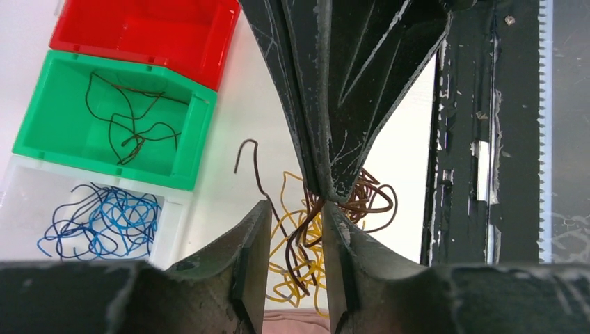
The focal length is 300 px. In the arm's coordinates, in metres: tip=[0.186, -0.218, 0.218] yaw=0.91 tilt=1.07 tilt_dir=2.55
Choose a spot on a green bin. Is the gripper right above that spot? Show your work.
Green bin: at (62, 132)
Spot straight below the gripper: (320, 215)
Offset right in the image ≈ -0.298 m
Offset up in the image ≈ 0.098 m
Image right, in the arm's axes = (cos(yaw), sin(yaw)) = (cos(0.91), sin(0.91)) = (0.614, 0.790)
Image up, in the arm's axes = (-sin(yaw), cos(yaw)) = (-0.790, 0.614)
Move = offset right * image right + offset up * image up = -0.298 * (0.614, 0.790) + 0.098 * (-0.790, 0.614) = (-0.260, -0.175) m
Target = tip + move = (0.186, -0.218) + (-0.260, -0.175) = (-0.074, -0.393) m
Distance to move = sqrt((-0.260)^2 + (-0.175)^2) = 0.313 m
Lined up (within 0.02 m)? 0.313 >= 0.02, so no
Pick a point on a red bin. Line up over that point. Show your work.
Red bin: at (160, 31)
Spot straight below the gripper: (320, 215)
Offset right in the image ≈ -0.213 m
Offset up in the image ≈ 0.249 m
Image right, in the arm's axes = (cos(yaw), sin(yaw)) = (cos(0.91), sin(0.91)) = (0.614, 0.790)
Image up, in the arm's axes = (-sin(yaw), cos(yaw)) = (-0.790, 0.614)
Move = offset right * image right + offset up * image up = -0.213 * (0.614, 0.790) + 0.249 * (-0.790, 0.614) = (-0.327, -0.015) m
Target = tip + move = (0.186, -0.218) + (-0.327, -0.015) = (-0.141, -0.233) m
Distance to move = sqrt((-0.327)^2 + (-0.015)^2) = 0.327 m
Lined up already (within 0.02 m)? 0.327 >= 0.02, so no
